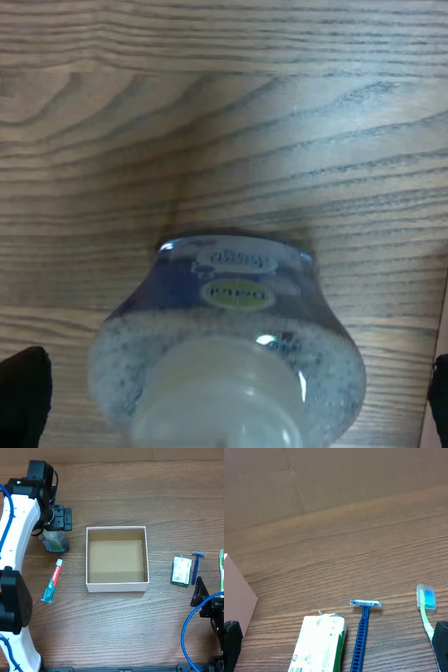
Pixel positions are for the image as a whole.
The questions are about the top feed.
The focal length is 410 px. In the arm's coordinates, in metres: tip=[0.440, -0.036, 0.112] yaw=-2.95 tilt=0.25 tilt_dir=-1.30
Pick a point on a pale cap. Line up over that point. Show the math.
Pale cap: at (223, 361)
Where the gripper would land: (240, 369)
Offset right in the picture ~ -0.004 m
Offset up in the picture ~ 0.003 m
Picture right, in the arm's axes = (cos(yaw), sin(yaw)) = (cos(-2.95), sin(-2.95)) = (-0.982, -0.190)
Picture up, in the arm's axes = (-sin(yaw), cos(yaw)) = (0.190, -0.982)
Move = offset right * picture right + offset up * picture up = -0.004 * (-0.982, -0.190) + 0.003 * (0.190, -0.982) = (0.004, -0.002) m
Target = tip + move = (0.440, -0.036) + (0.004, -0.002) = (0.444, -0.038) m
Length of the move = sqrt(0.004**2 + (-0.002)**2) = 0.004 m
Lined up before moving (within 0.02 m)? 0.004 < 0.02, so yes
